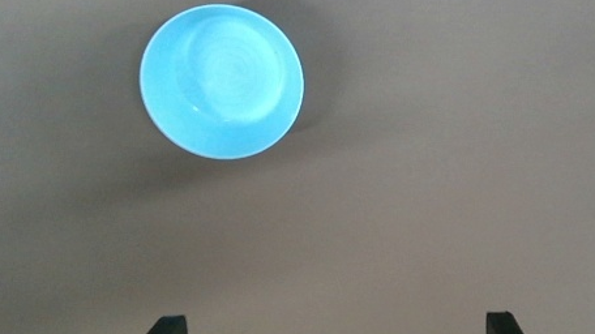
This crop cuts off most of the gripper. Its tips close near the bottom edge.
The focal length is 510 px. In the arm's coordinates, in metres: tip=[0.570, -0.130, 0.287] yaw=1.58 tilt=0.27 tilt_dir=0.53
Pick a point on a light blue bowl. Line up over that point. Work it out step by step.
Light blue bowl: at (221, 78)
Spot straight below the gripper: (308, 92)
Offset right in the picture ~ -0.073 m
Offset up in the picture ~ 0.017 m
Picture right, in the arm's axes = (cos(yaw), sin(yaw)) = (cos(1.58), sin(1.58)) = (-0.009, 1.000)
Picture up, in the arm's axes = (-sin(yaw), cos(yaw)) = (-1.000, -0.009)
Move = offset right * picture right + offset up * picture up = -0.073 * (-0.009, 1.000) + 0.017 * (-1.000, -0.009) = (-0.016, -0.073) m
New position = tip + move = (0.570, -0.130) + (-0.016, -0.073) = (0.554, -0.203) m
Length of the move = sqrt((-0.016)**2 + (-0.073)**2) = 0.075 m
Lined up before the move (within 0.02 m)? 0.075 >= 0.02, so no
